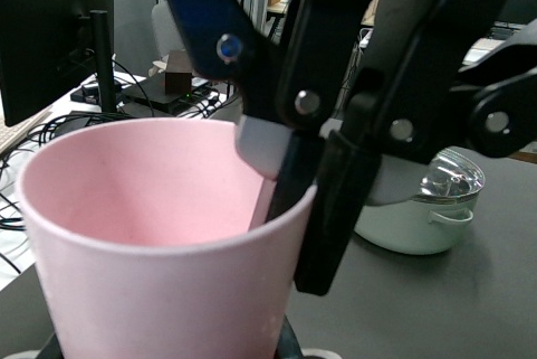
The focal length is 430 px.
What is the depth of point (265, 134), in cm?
10.6
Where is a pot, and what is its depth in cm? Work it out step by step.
Position in the image: (424, 225)
Opposite edges: (380, 246), (483, 172)
Apparent size = √((483 - 380)² + (246 - 172)²) = 127 px
True size ≈ 22.7 cm
Depth = focal length · true size / apparent size = 430 · 22.7 / 127 = 76.9 cm
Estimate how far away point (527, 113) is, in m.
0.11
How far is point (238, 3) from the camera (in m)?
0.10
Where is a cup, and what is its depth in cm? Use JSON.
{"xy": [166, 295], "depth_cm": 8.1}
